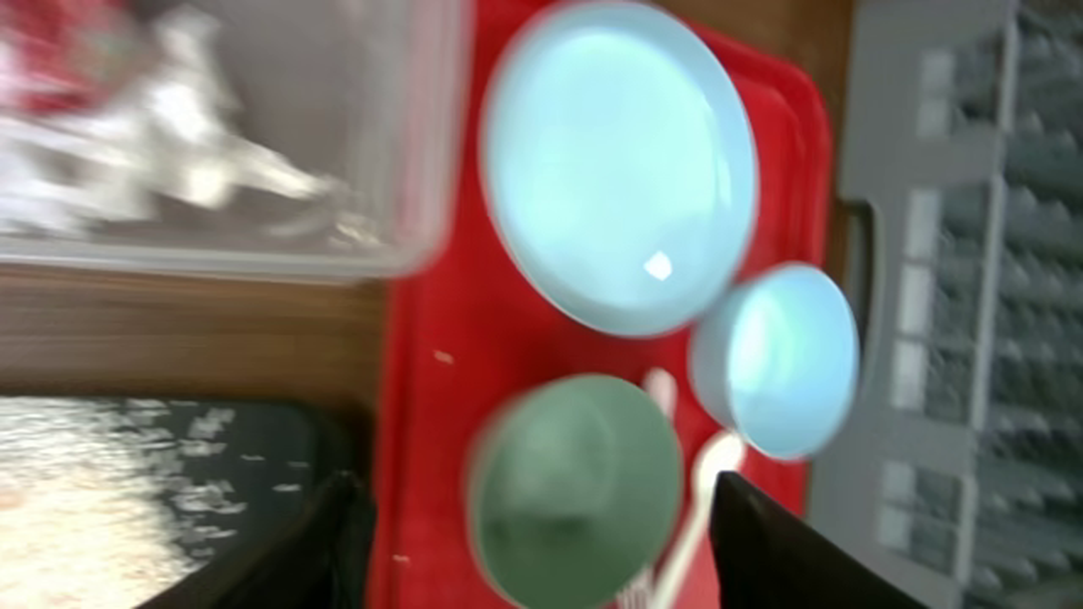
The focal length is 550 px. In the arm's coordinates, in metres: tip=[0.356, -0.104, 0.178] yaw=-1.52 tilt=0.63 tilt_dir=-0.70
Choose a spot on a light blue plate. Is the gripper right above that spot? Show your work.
Light blue plate: pixel (618, 149)
Where the gripper would land: (366, 369)
Offset right in the picture ≈ 0.141 m
Offset up in the picture ≈ 0.124 m
Picture right, in the arm's axes = (cos(yaw), sin(yaw)) = (cos(-1.52), sin(-1.52)) = (0.051, -0.999)
Picture up, in the arm's axes = (-sin(yaw), cos(yaw)) = (0.999, 0.051)
Move = offset right · picture right + offset up · picture up = 0.141 · (0.051, -0.999) + 0.124 · (0.999, 0.051) = (0.131, -0.135) m
Goal = tip + move = (0.356, -0.104) + (0.131, -0.135) = (0.487, -0.239) m
Distance to move = √(0.131² + (-0.135)²) = 0.188 m
Lined up (within 0.02 m)? 0.188 ≥ 0.02, so no
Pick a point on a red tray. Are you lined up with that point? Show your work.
Red tray: pixel (483, 344)
Where the gripper would land: (366, 369)
Offset right in the picture ≈ 0.060 m
Offset up in the picture ≈ 0.011 m
Picture right, in the arm's axes = (cos(yaw), sin(yaw)) = (cos(-1.52), sin(-1.52)) = (0.051, -0.999)
Picture up, in the arm's axes = (-sin(yaw), cos(yaw)) = (0.999, 0.051)
Move = offset right · picture right + offset up · picture up = 0.060 · (0.051, -0.999) + 0.011 · (0.999, 0.051) = (0.014, -0.059) m
Goal = tip + move = (0.356, -0.104) + (0.014, -0.059) = (0.370, -0.163) m
Distance to move = √(0.014² + (-0.059)²) = 0.061 m
Lined up (within 0.02 m)? 0.061 ≥ 0.02, so no
